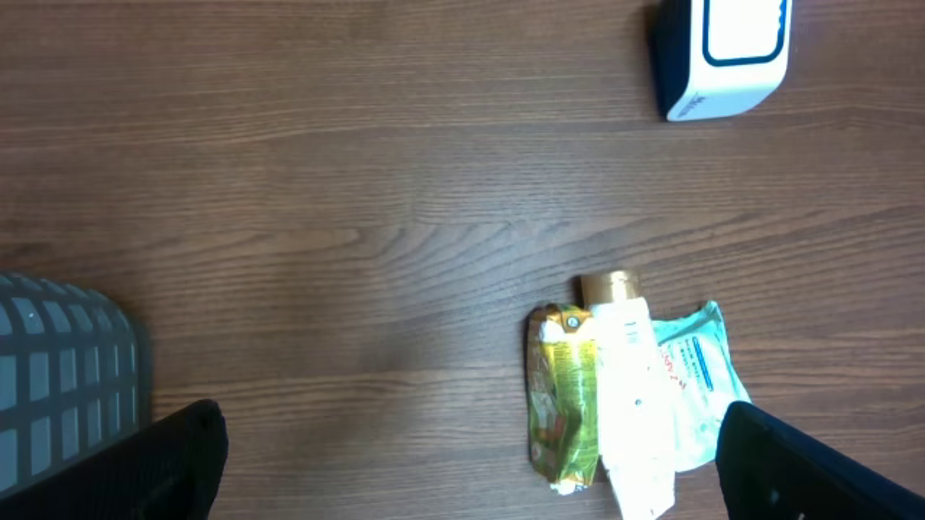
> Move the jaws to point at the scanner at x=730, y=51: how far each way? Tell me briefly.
21.8 cm to the right and 5.9 cm up, roughly.
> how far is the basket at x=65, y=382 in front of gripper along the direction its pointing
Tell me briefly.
About 13.2 cm, forward only.
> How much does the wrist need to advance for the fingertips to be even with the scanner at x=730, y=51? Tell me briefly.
Roughly 34.9 cm ahead of the tips.
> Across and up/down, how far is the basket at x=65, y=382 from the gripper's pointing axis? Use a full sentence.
The gripper should go 22.3 cm to the left and 10.3 cm down.
